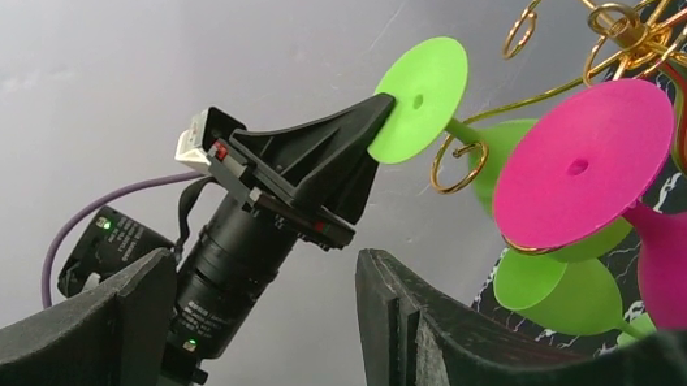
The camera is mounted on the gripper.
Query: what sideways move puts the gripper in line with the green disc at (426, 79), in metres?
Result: right by 0.083 m
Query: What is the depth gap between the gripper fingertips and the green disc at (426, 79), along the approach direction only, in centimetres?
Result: 14.3 cm
